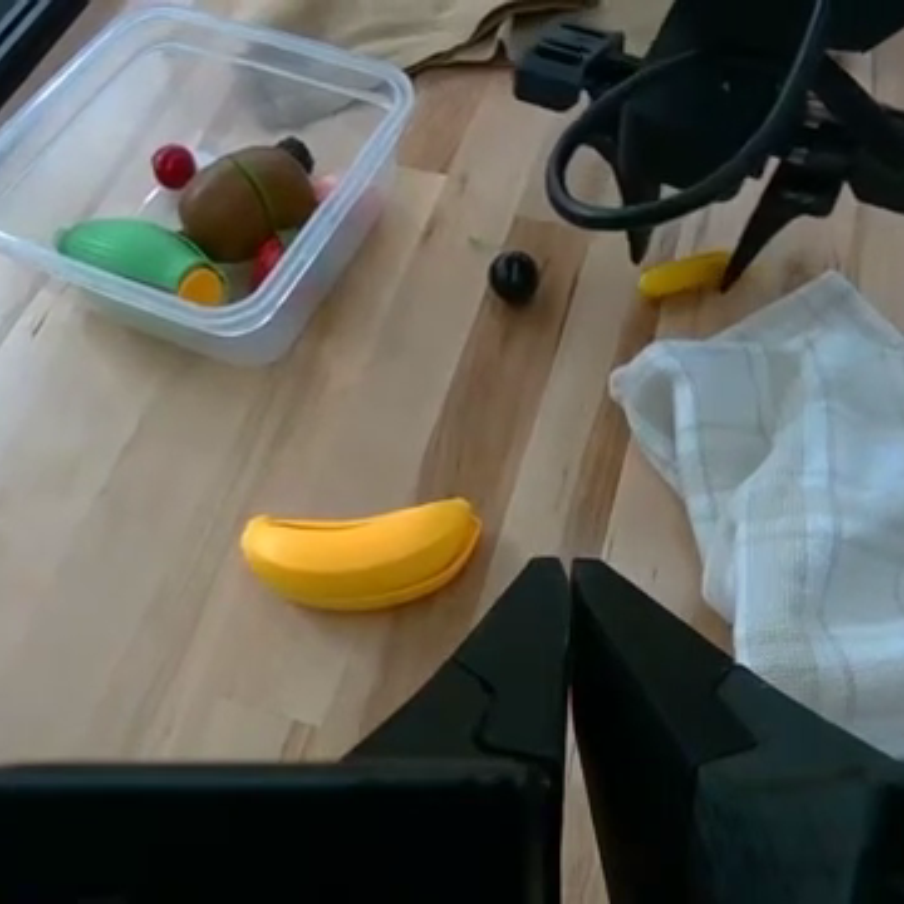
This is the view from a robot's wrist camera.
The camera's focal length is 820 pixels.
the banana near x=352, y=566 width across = 3 centimeters
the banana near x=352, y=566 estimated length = 9 centimeters
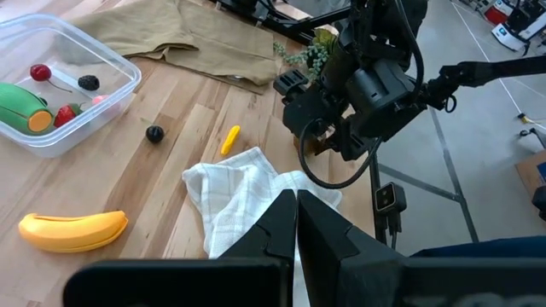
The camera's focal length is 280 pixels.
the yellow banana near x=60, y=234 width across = 4 centimeters
